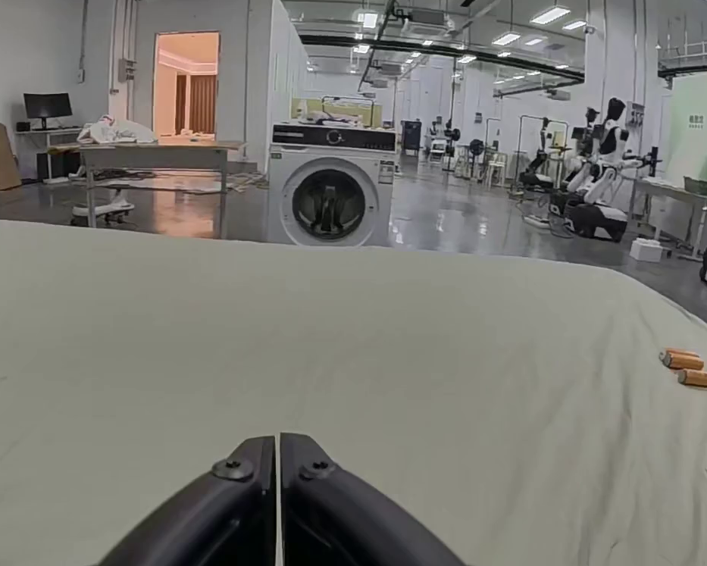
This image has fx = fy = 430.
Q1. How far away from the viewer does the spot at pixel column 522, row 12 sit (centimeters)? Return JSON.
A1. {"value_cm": 685.4}

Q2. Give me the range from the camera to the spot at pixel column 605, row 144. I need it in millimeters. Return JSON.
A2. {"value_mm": 4156}

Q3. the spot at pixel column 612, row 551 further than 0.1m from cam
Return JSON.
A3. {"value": true}

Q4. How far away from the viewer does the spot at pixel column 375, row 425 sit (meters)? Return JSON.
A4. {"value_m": 0.401}

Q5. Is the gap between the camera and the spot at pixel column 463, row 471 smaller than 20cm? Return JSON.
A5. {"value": false}

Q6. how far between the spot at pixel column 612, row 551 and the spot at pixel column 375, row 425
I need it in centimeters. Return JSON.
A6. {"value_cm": 24.4}

